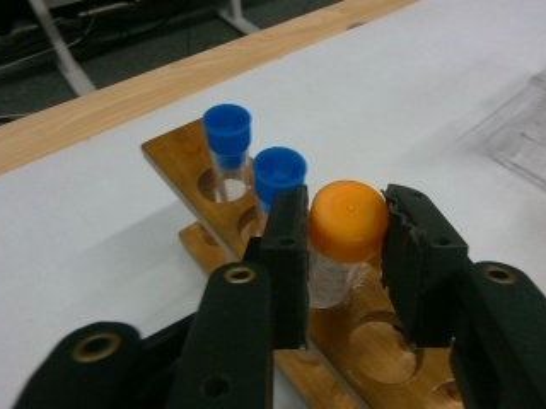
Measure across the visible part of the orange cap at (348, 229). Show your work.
Actual size ≈ 2.0 cm
Edge pixels: (348, 181), (348, 261)
Apparent size = 261 − 181 = 80 px
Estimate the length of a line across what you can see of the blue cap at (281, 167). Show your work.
Actual size ≈ 1.5 cm
Edge pixels: (255, 189), (299, 153)
Apparent size = √((299 − 255)² + (189 − 153)²) = 57 px
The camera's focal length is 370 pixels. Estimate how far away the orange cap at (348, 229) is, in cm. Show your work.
Depth = focal length × actual size / apparent size = 370 × 2.0 / 80 = 9.2 cm
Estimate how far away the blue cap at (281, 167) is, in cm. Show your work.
Depth = focal length × actual size / apparent size = 370 × 1.5 / 57 = 9.7 cm
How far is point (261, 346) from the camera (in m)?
0.05
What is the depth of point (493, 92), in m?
0.36
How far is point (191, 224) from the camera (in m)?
0.23
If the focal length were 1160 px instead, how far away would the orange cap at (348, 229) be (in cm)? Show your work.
Depth = focal length × actual size / apparent size = 1160 × 2.0 / 80 = 29.0 cm
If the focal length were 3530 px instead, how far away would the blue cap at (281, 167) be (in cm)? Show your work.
Depth = focal length × actual size / apparent size = 3530 × 1.5 / 57 = 92.9 cm
